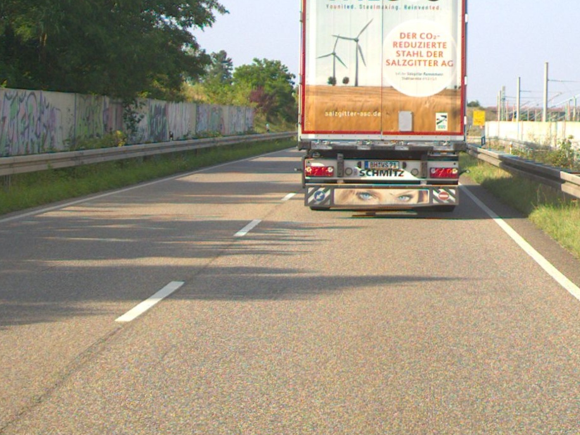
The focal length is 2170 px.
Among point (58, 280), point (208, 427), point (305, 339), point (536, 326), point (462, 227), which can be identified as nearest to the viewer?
point (208, 427)

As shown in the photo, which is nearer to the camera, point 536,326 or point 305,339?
point 305,339

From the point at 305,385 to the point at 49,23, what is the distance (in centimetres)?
4828

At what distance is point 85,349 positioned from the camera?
14312 millimetres

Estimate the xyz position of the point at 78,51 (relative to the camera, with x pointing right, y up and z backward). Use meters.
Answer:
(-5.94, 4.66, -61.42)

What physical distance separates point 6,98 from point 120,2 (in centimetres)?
1484

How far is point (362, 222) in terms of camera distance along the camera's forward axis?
31324 mm

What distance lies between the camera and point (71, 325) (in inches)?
621

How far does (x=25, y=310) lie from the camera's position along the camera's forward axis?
1704 centimetres

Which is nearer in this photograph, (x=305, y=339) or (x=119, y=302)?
(x=305, y=339)

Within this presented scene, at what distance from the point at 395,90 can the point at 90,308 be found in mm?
15118

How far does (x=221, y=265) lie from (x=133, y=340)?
778 cm

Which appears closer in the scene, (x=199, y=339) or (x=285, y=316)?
(x=199, y=339)

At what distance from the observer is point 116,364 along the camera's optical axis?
13.4 m

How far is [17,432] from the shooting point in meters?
10.6

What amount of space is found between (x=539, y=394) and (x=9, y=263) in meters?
11.2

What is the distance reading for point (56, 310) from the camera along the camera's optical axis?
17.1m

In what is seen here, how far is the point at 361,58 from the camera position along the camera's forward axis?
104 ft

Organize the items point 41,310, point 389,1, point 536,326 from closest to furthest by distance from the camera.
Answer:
point 536,326, point 41,310, point 389,1

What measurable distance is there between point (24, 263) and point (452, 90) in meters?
10.9

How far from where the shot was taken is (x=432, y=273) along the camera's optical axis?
21435mm

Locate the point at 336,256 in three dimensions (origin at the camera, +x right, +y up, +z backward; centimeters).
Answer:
(52, -43, -2399)

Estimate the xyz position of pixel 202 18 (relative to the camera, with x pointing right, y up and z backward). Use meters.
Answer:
(-2.93, 6.65, -72.98)
